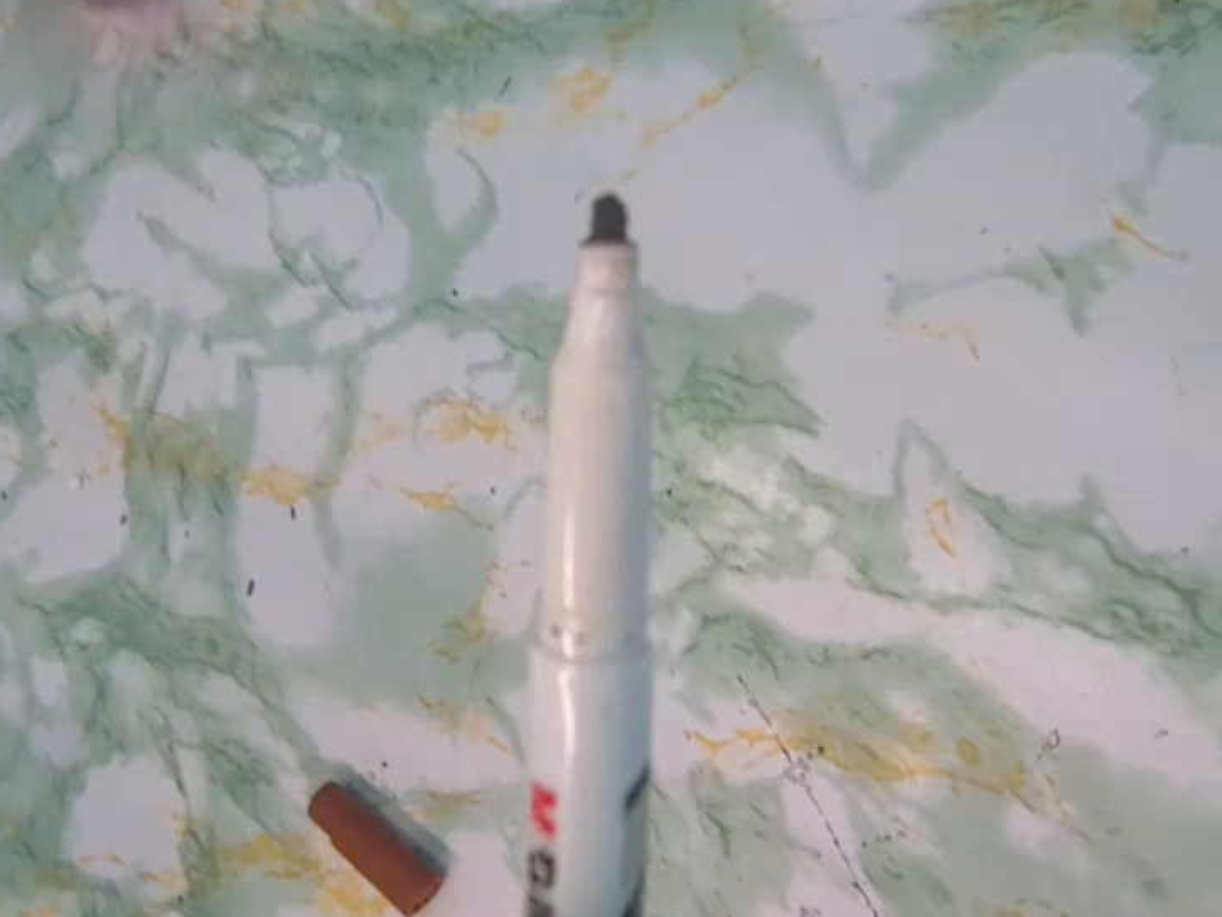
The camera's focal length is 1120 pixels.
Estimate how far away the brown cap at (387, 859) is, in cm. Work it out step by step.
True size ≈ 4.1 cm
Edge pixels: (318, 789), (428, 900)
Apparent size = √((428 - 318)² + (900 - 789)²) = 156 px
Depth = focal length × true size / apparent size = 1120 × 4.1 / 156 = 29.4 cm
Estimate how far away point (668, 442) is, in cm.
28.3
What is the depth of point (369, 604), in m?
0.32
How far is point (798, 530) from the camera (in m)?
0.26
